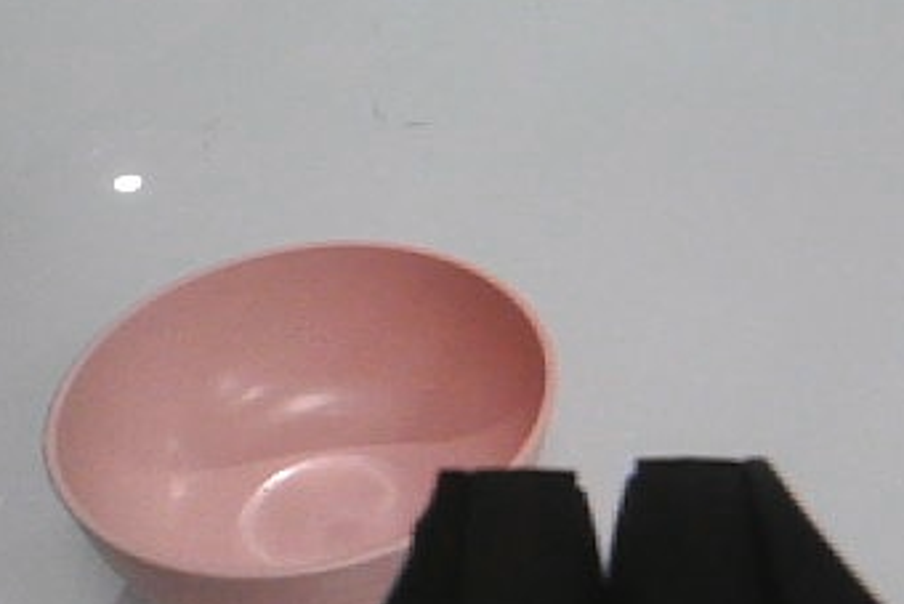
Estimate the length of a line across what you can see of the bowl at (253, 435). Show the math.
Real size ~ 13.4 cm
Edges: (129, 582), (455, 261)
Size in the image = sqrt((455 - 129)**2 + (582 - 261)**2) = 458 px
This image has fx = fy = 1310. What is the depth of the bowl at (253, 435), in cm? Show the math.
Depth = focal length * real size / size in the image = 1310 * 13.4 / 458 = 38.3 cm
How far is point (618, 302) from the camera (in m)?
0.48
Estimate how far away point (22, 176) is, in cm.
55.8
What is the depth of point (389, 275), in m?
0.41
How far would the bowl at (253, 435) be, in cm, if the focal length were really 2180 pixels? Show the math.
Depth = focal length * real size / size in the image = 2180 * 13.4 / 458 = 63.8 cm
